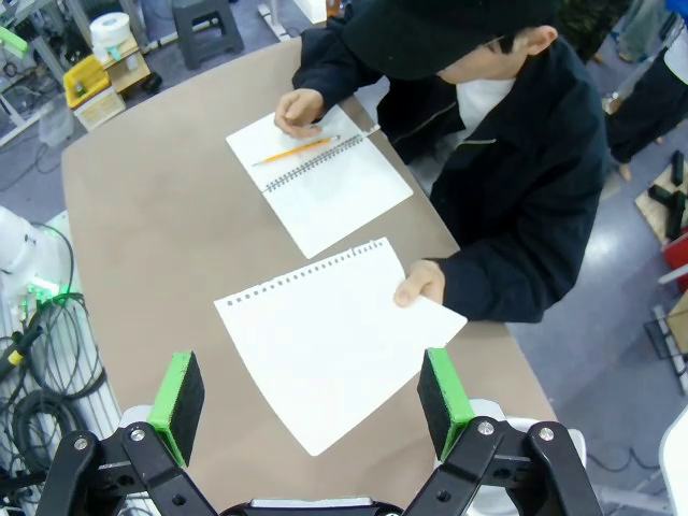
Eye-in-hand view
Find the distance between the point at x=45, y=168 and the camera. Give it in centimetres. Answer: 162.9 centimetres
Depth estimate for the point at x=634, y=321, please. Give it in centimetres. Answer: 142.2 centimetres
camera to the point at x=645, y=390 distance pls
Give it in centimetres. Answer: 131.1 centimetres
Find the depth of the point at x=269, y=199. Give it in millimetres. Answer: 654 millimetres
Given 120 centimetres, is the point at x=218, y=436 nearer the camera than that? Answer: Yep
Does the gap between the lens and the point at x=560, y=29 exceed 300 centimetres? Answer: Nope
